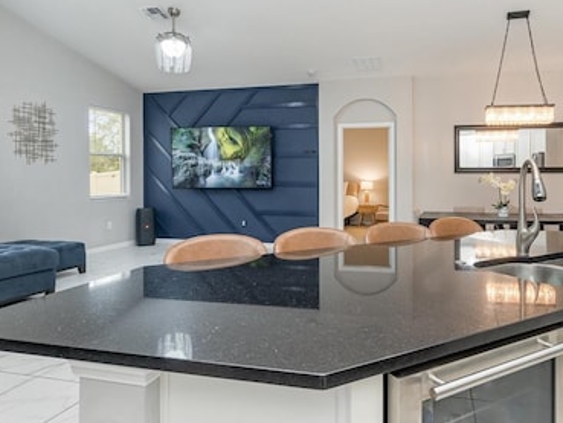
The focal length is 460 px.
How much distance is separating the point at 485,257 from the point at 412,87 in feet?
17.9

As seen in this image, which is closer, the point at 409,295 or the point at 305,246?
the point at 409,295

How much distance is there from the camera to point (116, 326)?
98cm

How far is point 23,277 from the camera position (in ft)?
14.3

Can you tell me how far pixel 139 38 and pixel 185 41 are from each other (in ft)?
5.40

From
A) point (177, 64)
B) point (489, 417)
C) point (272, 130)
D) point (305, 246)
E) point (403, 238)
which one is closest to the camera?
point (489, 417)

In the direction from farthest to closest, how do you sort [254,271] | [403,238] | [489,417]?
[403,238] → [254,271] → [489,417]

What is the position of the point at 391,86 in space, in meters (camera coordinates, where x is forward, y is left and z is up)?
(6.63, -1.64, 1.86)

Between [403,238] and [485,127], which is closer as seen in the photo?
[403,238]

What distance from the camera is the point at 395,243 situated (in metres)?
2.20

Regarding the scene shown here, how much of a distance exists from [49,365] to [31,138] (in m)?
4.01

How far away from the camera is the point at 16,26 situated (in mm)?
5893

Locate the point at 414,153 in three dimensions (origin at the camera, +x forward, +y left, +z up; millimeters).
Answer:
(6636, -1980, 860)

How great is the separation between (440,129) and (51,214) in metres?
5.41

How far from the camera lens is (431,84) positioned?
21.4 ft

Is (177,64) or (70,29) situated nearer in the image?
(177,64)

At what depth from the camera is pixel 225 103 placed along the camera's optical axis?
774 centimetres

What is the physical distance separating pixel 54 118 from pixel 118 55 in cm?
120

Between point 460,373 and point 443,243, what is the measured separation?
1347 millimetres

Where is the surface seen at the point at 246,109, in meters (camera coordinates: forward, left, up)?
(7.62, 0.53, 1.67)

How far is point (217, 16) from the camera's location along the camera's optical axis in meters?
5.39

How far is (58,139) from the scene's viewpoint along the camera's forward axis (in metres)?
6.55

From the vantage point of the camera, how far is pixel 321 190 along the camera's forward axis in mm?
7144
